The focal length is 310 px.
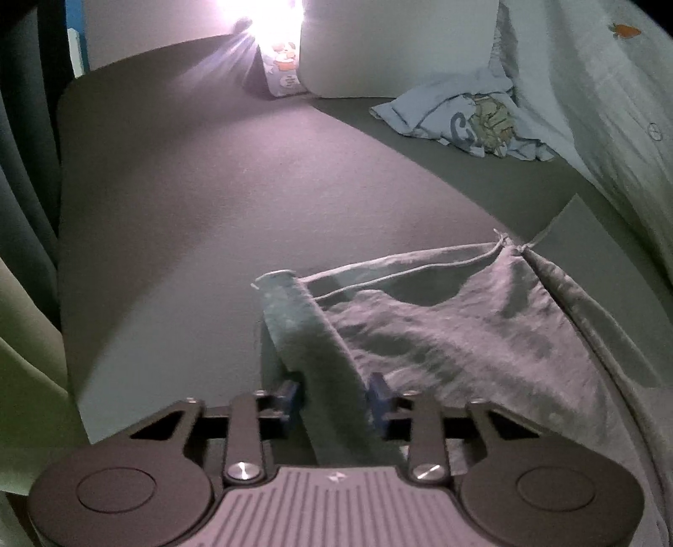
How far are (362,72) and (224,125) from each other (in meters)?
0.223

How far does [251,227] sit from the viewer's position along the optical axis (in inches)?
9.32

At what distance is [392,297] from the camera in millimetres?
202

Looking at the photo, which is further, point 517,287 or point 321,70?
point 321,70

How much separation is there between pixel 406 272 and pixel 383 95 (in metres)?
0.366

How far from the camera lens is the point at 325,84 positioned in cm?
37.7

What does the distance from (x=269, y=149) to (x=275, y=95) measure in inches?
5.89

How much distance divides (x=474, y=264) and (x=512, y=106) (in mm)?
318

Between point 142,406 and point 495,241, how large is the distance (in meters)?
0.311

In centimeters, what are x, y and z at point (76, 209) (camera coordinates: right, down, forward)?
(-26.1, -9.1, 22.9)

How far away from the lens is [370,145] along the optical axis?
1.067 feet

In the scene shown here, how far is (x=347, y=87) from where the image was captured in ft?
1.277

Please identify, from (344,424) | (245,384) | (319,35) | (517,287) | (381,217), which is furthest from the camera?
(319,35)

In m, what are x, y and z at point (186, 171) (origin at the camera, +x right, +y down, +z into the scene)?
(-0.145, -0.126, 0.267)

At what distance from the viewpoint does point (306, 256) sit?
227 millimetres

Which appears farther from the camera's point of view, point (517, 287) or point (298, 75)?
point (298, 75)

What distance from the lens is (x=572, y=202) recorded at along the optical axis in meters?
0.350

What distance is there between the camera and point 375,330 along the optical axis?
18.4 cm

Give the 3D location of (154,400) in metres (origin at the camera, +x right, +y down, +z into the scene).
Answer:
(-0.107, 0.059, 0.159)

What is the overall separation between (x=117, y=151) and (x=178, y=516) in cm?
39.9

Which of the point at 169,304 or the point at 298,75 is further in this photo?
the point at 298,75

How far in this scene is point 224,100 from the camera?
355 mm

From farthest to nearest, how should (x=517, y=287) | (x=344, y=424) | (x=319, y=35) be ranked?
(x=319, y=35), (x=517, y=287), (x=344, y=424)
